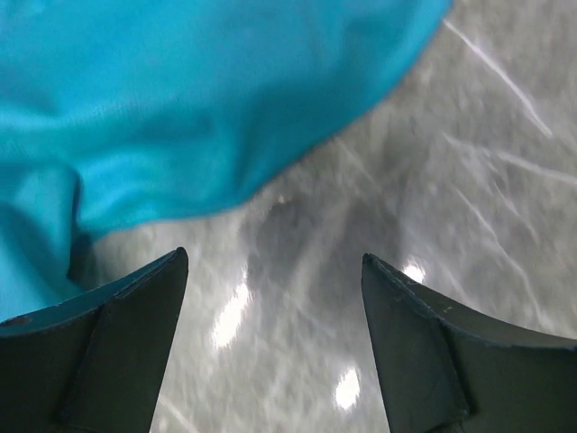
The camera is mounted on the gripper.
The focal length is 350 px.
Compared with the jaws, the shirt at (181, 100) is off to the left.
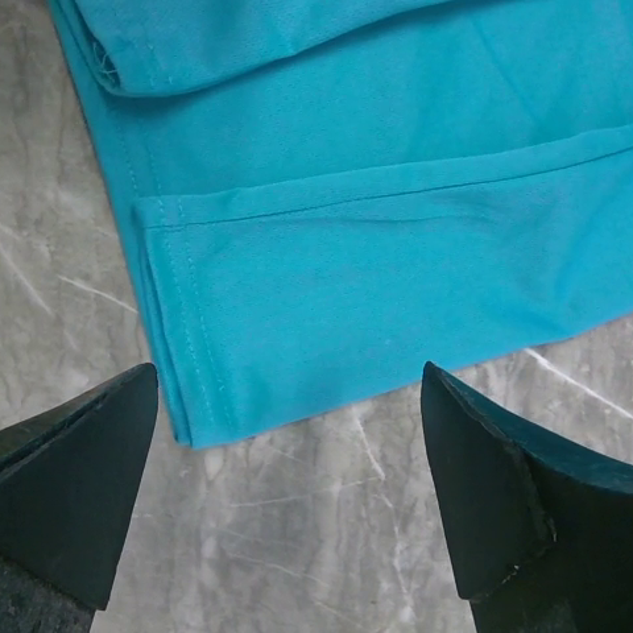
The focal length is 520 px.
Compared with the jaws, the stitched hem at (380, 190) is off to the right.
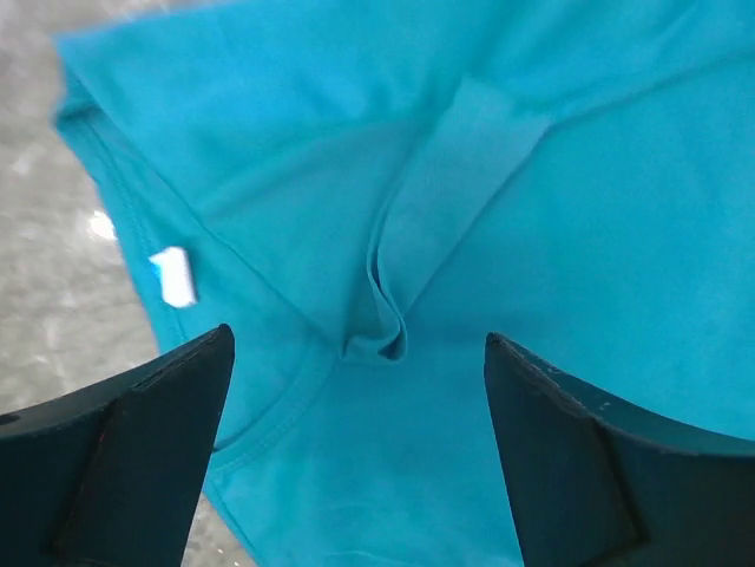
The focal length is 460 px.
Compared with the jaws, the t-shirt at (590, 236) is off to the right.
